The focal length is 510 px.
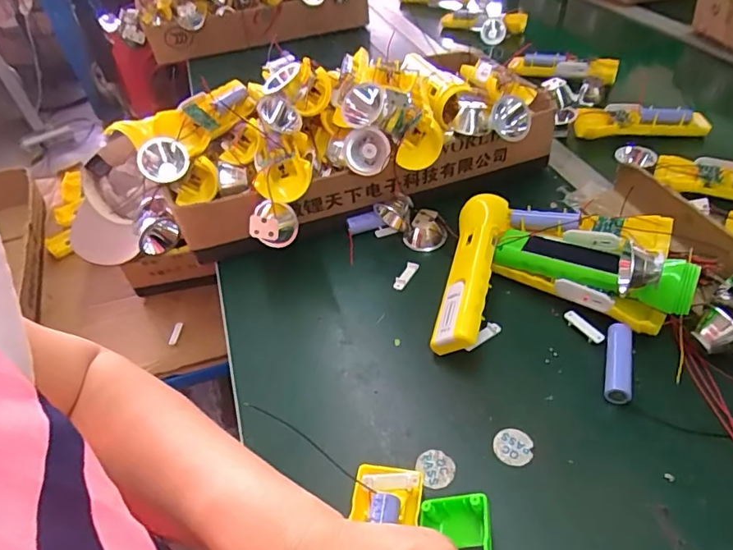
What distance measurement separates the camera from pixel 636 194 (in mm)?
495

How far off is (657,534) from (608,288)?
183 mm

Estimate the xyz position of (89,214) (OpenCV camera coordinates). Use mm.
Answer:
(-411, -90, 791)

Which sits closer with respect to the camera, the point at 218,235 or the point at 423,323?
the point at 423,323

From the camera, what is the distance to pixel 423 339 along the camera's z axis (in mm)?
421

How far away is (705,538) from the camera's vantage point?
28.9 centimetres

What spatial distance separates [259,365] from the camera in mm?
430

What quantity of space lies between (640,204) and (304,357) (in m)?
0.361

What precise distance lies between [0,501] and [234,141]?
0.440 metres

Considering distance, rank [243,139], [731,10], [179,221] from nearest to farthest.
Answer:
[179,221] → [243,139] → [731,10]

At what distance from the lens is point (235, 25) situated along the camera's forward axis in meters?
0.953

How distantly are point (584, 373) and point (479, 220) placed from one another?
0.164 meters

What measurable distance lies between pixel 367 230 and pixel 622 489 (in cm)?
33.1

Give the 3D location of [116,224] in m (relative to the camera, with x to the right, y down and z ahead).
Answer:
(-0.366, -0.074, 0.775)

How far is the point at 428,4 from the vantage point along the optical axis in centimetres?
116.1

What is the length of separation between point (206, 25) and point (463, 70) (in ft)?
1.850

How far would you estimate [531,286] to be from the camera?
44.5cm

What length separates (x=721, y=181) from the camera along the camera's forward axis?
51.6 centimetres

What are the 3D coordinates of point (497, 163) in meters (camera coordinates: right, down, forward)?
(0.147, -0.124, 0.556)

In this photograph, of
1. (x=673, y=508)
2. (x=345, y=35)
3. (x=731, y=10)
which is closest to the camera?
(x=673, y=508)

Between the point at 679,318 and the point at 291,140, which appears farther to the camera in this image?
the point at 291,140

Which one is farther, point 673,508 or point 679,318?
point 679,318

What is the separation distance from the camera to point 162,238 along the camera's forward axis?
0.519 metres
